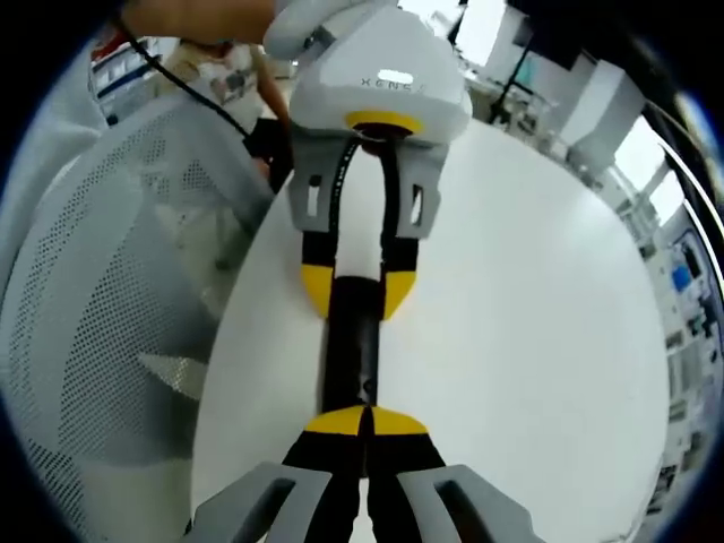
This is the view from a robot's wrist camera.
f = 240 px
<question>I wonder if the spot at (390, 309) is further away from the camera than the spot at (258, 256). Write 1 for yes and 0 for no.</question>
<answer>0</answer>
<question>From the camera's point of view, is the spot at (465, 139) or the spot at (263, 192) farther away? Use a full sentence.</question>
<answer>Comparing the spot at (465, 139) and the spot at (263, 192), the more distant object is the spot at (465, 139).</answer>
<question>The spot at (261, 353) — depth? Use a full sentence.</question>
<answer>The spot at (261, 353) is at a depth of 16.7cm.</answer>
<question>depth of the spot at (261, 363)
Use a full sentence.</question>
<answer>The depth at the spot at (261, 363) is 16.3cm.</answer>
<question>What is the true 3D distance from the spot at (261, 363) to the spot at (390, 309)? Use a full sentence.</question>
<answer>Between the spot at (261, 363) and the spot at (390, 309), the distance is 10.6cm.</answer>
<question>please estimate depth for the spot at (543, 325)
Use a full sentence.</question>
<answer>From the lens, the spot at (543, 325) is about 21.4cm away.</answer>
